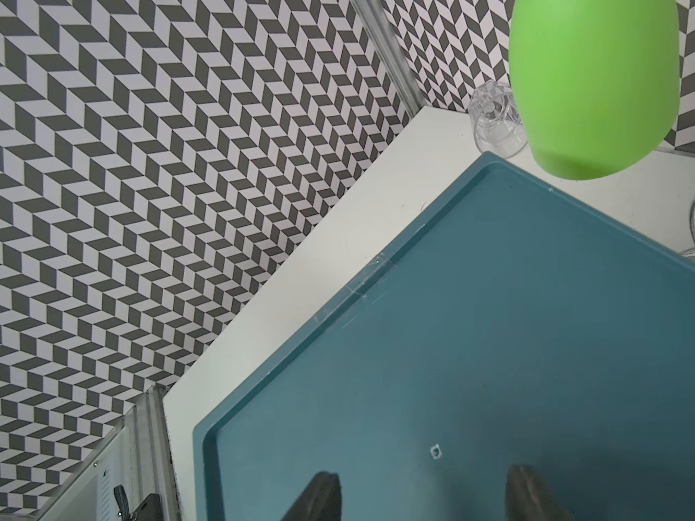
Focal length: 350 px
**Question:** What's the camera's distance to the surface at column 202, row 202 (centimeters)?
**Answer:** 68.2 centimeters.

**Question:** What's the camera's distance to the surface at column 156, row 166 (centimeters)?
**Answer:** 62.9 centimeters.

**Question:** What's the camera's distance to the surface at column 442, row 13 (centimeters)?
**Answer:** 55.1 centimeters.

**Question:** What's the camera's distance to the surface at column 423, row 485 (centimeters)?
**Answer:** 10.5 centimeters.

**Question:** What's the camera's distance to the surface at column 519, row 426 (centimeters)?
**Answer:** 10.2 centimeters.

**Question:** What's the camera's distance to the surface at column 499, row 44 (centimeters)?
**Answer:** 49.5 centimeters.

